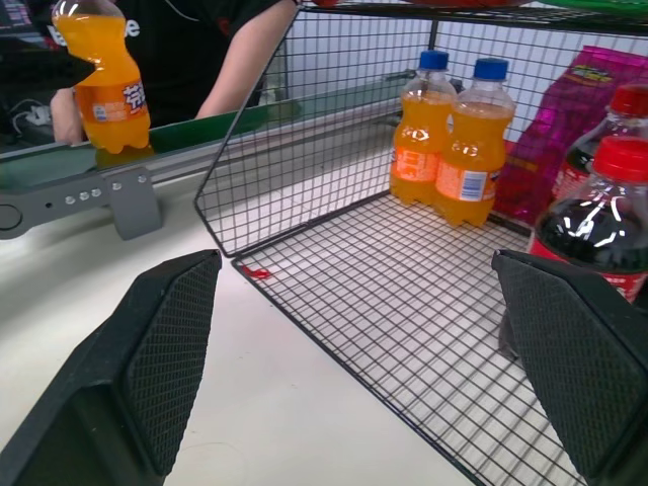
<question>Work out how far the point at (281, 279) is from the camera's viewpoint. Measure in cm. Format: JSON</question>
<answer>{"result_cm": 34.7}</answer>
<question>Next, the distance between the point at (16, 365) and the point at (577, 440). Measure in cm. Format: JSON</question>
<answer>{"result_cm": 32.6}</answer>
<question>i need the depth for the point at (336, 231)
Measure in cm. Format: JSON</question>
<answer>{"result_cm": 41.4}</answer>
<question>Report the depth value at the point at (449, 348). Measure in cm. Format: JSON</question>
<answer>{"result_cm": 28.7}</answer>
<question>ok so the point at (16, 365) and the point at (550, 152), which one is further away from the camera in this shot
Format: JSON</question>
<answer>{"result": "point at (550, 152)"}</answer>
